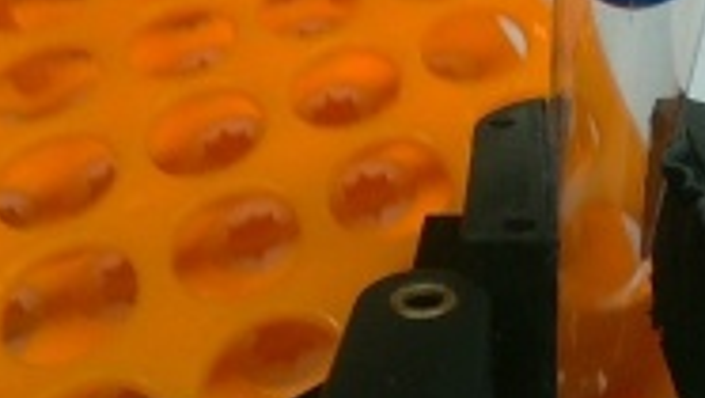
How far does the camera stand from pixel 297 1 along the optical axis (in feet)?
0.497

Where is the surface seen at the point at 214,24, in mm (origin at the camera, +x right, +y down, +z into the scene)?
(-23, -31, 151)

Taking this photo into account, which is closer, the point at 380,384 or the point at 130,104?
the point at 380,384

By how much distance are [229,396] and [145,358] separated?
0.012m

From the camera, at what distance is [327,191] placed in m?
0.124

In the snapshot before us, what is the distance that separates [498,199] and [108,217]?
0.067 metres

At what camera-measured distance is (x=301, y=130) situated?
13.1 cm

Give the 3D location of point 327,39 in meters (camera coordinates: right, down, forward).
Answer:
(-0.004, -0.027, 0.143)

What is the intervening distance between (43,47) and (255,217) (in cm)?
5.6

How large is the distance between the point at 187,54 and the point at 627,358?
0.092 m

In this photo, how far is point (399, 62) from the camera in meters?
0.137

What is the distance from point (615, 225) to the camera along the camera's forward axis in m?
0.081

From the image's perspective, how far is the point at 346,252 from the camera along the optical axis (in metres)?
0.117

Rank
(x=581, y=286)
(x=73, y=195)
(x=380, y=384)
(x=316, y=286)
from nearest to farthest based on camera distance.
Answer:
(x=380, y=384) < (x=581, y=286) < (x=316, y=286) < (x=73, y=195)

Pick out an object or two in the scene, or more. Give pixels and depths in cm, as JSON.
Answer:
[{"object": "orange rack", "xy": [81, 70], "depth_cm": 14.9}]

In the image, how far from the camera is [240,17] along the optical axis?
0.150 meters

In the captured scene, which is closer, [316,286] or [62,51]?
[316,286]

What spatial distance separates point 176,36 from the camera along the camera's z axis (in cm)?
15.1
